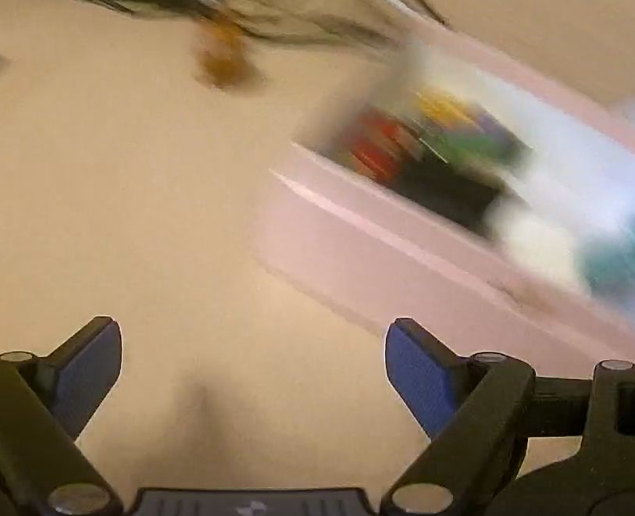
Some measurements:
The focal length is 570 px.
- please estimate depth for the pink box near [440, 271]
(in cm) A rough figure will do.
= 22
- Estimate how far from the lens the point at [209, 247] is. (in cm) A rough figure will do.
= 26
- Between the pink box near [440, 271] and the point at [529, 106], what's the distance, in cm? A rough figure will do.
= 19
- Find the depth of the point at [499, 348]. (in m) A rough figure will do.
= 0.23
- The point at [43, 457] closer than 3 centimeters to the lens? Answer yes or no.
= No.
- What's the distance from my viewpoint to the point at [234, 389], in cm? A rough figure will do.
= 22
